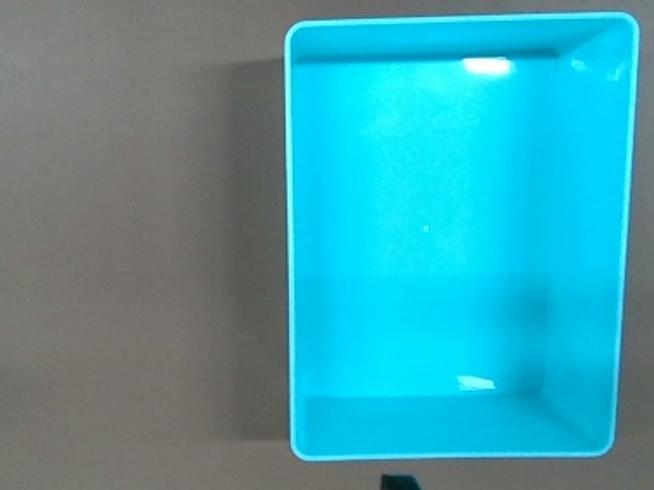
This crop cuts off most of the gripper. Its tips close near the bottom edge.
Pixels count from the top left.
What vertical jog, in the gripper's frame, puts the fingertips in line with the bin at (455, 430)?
0.133 m down.
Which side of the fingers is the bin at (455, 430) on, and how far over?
0.192 m to the right.
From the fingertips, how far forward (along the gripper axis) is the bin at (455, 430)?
0.356 m.
